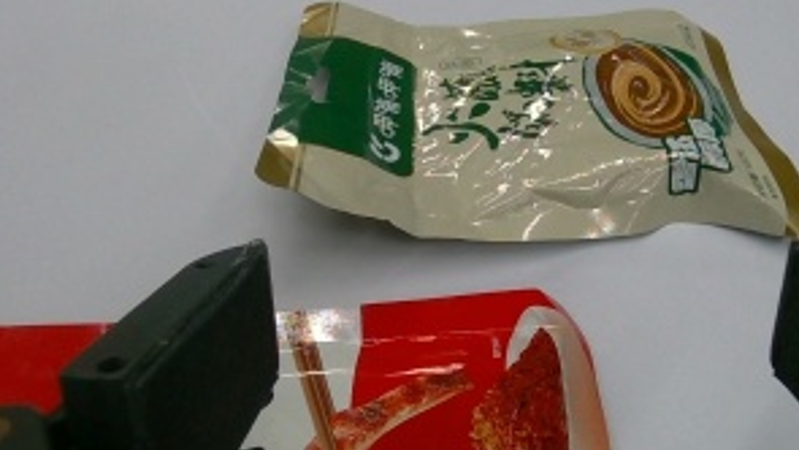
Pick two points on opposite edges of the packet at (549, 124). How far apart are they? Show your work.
Real size ≈ 17.7 cm
Opposite edges: (275, 118), (763, 130)
Size in pixels = √((763 − 275)² + (130 − 118)²) = 488 px
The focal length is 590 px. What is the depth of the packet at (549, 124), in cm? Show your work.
Depth = focal length × real size ÷ size in pixels = 590 × 17.7 ÷ 488 = 21.4 cm
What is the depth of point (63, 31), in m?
0.26
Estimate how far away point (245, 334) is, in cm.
8.4
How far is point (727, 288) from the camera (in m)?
0.18
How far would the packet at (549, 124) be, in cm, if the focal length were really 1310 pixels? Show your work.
Depth = focal length × real size ÷ size in pixels = 1310 × 17.7 ÷ 488 = 47.5 cm
